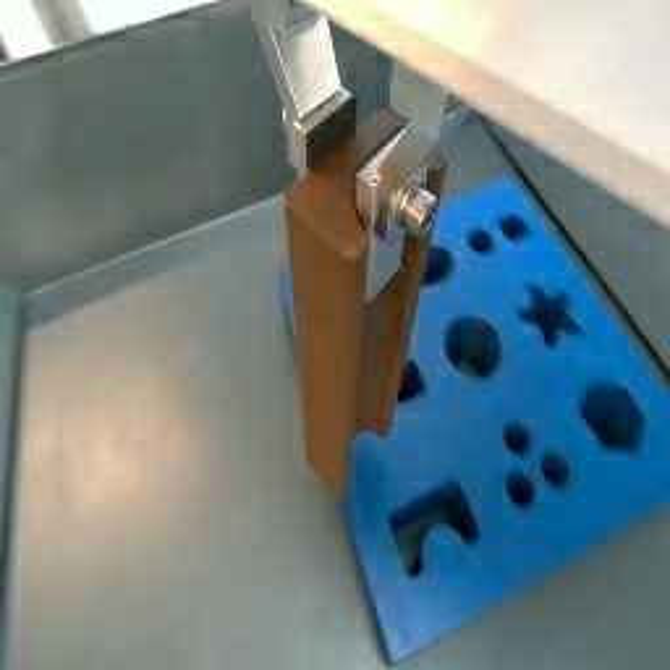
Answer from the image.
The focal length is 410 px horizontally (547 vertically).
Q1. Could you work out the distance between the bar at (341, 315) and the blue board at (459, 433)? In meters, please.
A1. 0.176 m.

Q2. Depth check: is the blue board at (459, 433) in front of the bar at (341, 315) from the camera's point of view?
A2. No.

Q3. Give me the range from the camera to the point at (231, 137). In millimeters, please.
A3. 411 mm.

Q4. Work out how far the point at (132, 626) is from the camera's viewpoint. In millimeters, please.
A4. 281 mm.

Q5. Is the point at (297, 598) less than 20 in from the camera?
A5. Yes.

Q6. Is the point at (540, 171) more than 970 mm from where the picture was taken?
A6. No.

